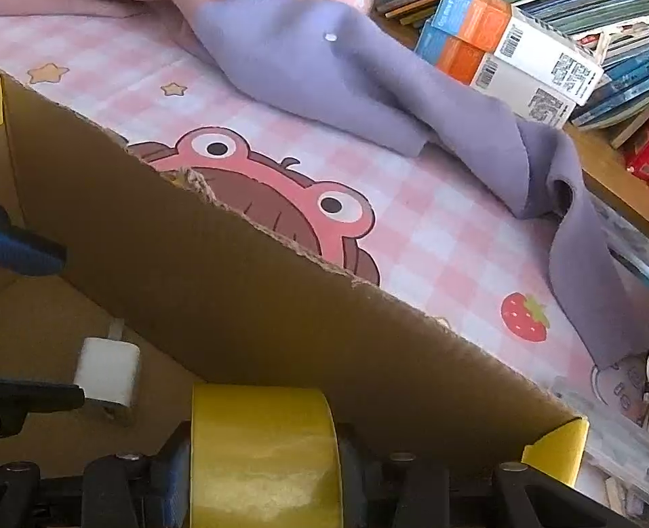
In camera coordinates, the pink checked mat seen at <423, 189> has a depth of 368 mm.
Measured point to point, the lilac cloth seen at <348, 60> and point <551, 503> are 348 mm apart.
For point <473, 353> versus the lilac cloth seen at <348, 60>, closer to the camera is point <473, 353>.
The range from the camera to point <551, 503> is 75 mm.
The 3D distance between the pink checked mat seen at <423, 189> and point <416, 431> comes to 240 mm.
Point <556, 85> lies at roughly 381 mm from the camera.
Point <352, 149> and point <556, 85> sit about 190 mm from each other.
